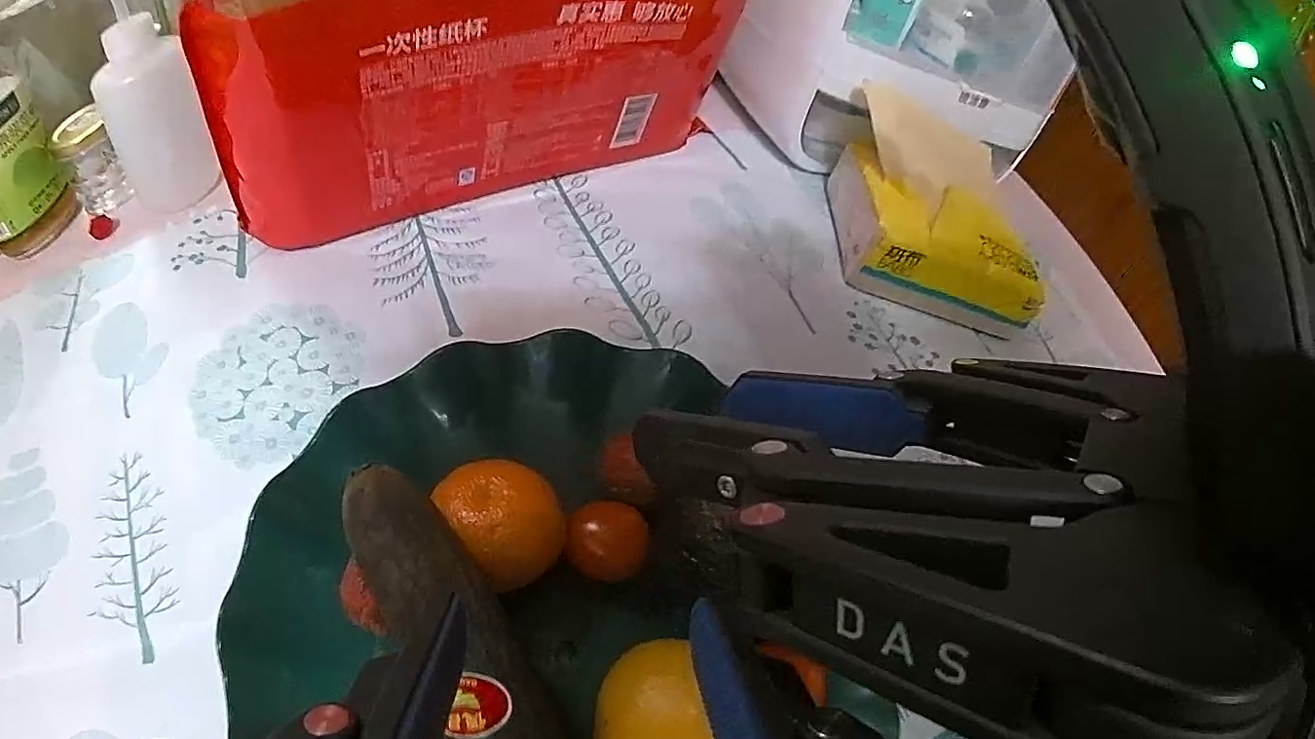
the small red tomato at 609,534 distance from lens: 7.8 inches.
width across the small red tomato at 609,534: 1.1 inches.
3D dist the small red tomato at 609,534 to the orange at 501,506: 1.5 inches.
